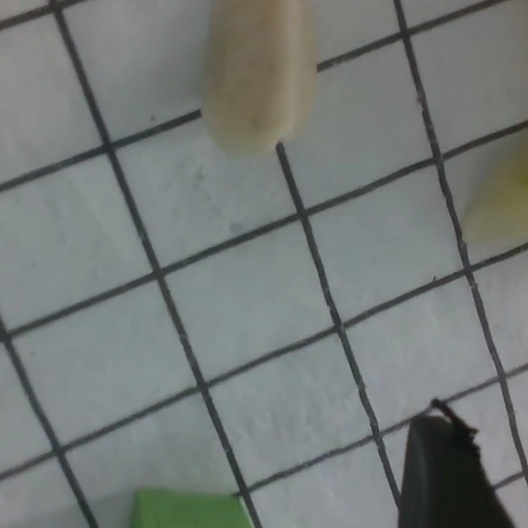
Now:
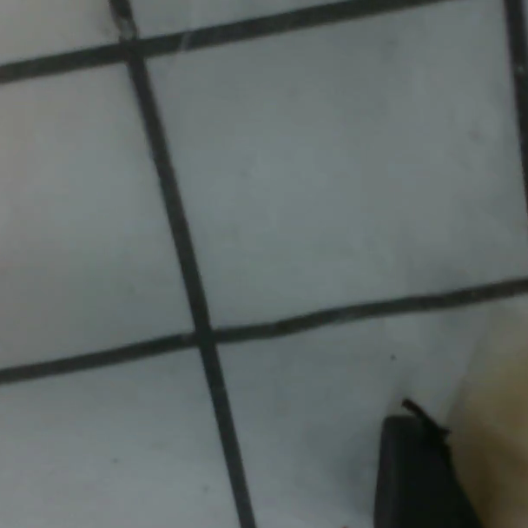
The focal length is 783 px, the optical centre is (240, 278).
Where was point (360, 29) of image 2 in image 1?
out of view
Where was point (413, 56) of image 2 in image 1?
out of view
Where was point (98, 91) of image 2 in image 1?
out of view
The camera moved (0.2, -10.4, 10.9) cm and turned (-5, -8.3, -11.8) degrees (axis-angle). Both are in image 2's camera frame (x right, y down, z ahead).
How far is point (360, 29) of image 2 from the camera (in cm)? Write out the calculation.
In image 1: out of view, so can't triangulate
Depth by eye ≈ 10.0 cm
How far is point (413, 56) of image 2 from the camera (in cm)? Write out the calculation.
In image 1: out of view, so can't triangulate
Depth by eye ≈ 10.1 cm
